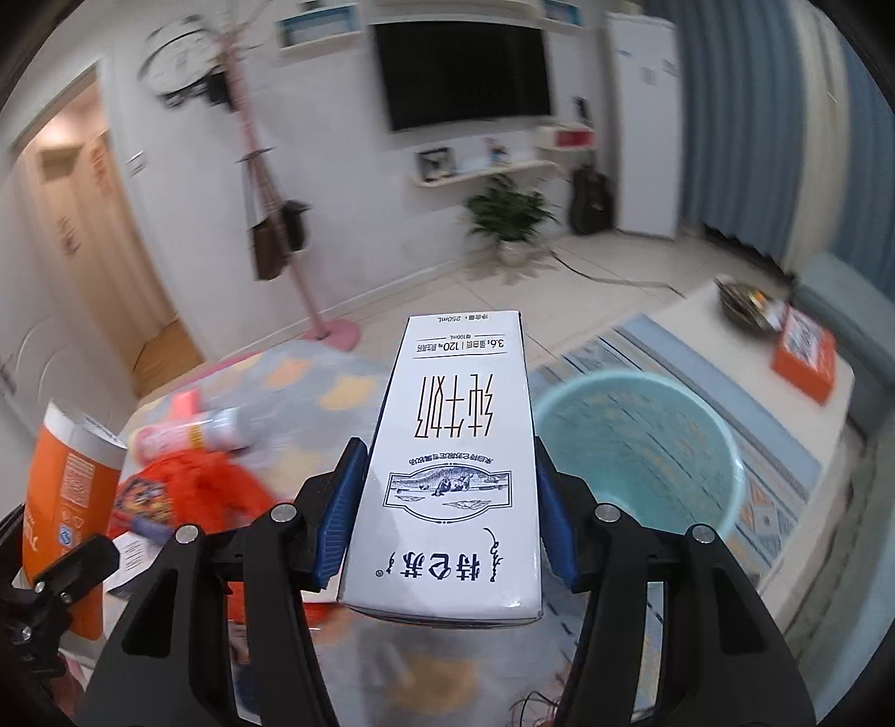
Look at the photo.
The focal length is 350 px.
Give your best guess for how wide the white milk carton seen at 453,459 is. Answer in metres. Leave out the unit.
0.052
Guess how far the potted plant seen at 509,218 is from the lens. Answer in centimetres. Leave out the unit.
175.4
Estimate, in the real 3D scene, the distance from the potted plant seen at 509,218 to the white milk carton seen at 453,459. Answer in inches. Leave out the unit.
73.7
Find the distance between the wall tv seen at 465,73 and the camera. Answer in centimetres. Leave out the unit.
132.2
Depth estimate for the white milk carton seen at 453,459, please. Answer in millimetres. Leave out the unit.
105
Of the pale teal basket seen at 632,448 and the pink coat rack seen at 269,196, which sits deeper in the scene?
pink coat rack
